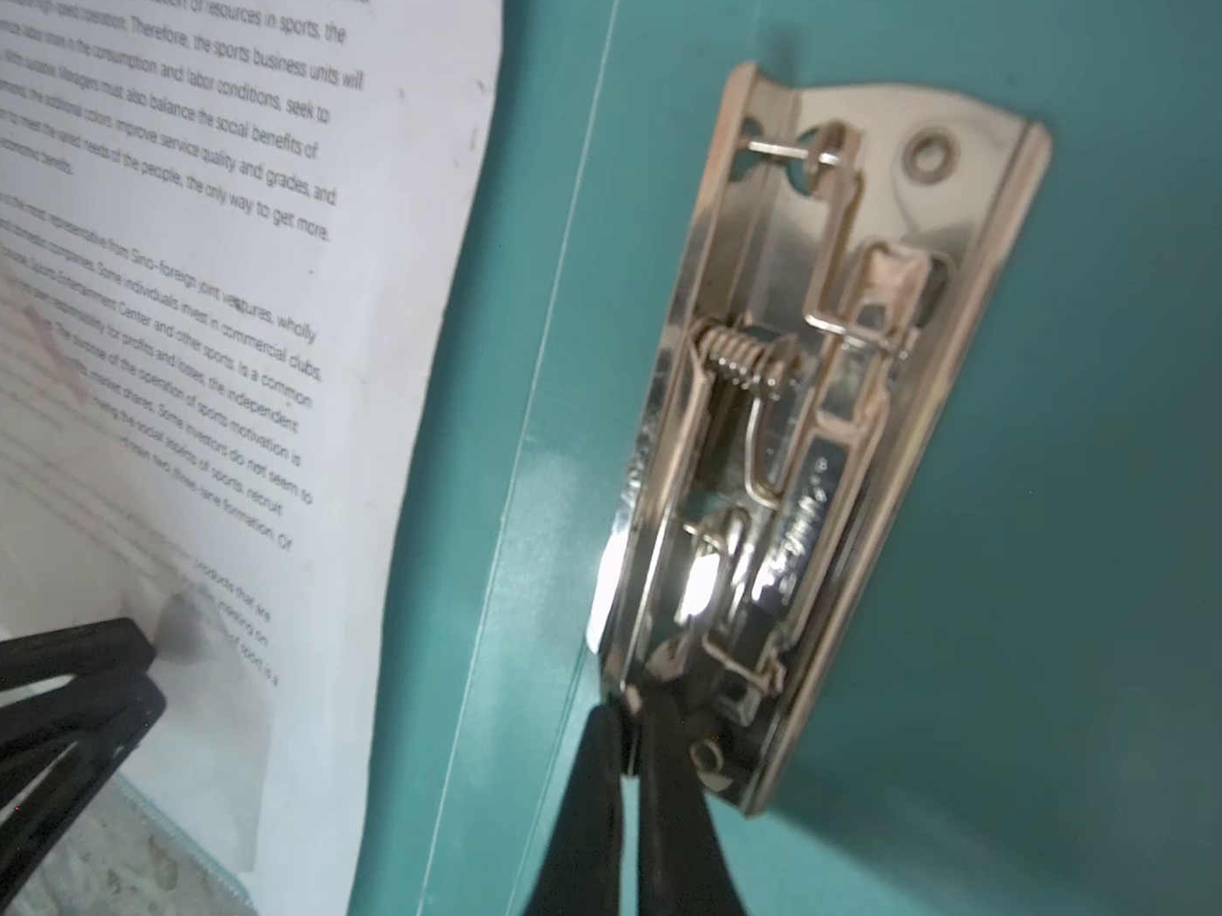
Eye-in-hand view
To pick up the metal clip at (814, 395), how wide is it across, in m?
0.036 m.
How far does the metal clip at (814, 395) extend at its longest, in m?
0.087 m.
